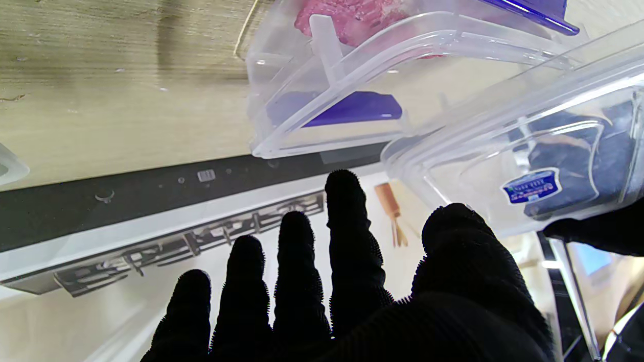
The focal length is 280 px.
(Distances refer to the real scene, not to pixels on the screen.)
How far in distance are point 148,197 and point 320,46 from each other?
0.389m

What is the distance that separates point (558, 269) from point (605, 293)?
0.714 ft

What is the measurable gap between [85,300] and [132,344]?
78 mm

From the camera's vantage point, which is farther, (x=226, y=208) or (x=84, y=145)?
(x=226, y=208)

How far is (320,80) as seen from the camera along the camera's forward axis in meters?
0.107

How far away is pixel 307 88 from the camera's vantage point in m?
0.114

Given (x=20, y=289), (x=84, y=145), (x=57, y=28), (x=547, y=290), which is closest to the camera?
(x=57, y=28)

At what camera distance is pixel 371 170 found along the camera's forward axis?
658mm

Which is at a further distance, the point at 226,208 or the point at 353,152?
the point at 353,152

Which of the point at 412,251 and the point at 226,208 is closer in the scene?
the point at 226,208

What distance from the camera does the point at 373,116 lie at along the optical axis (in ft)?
0.835

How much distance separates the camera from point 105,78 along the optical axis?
0.166m

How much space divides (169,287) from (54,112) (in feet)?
0.890

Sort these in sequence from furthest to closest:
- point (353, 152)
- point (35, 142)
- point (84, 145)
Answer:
point (353, 152) > point (84, 145) > point (35, 142)

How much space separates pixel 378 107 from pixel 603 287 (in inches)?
62.14

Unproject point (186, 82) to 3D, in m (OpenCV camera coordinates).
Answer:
(-0.098, -0.071, 0.198)

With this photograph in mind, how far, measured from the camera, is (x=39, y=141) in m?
0.220

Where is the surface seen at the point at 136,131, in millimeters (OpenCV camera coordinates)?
(-174, -46, 254)

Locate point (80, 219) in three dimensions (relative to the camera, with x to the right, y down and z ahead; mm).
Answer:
(-311, 50, 343)

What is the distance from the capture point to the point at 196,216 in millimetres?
420

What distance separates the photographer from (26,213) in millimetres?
318

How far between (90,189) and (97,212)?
33 mm

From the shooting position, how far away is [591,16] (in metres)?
0.271
